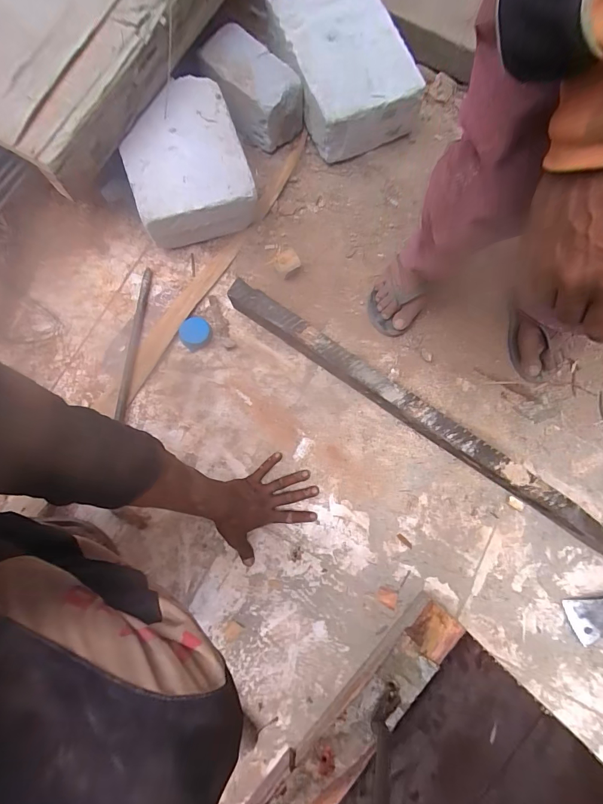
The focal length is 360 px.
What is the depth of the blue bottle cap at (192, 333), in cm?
66.7
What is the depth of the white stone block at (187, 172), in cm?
64.7
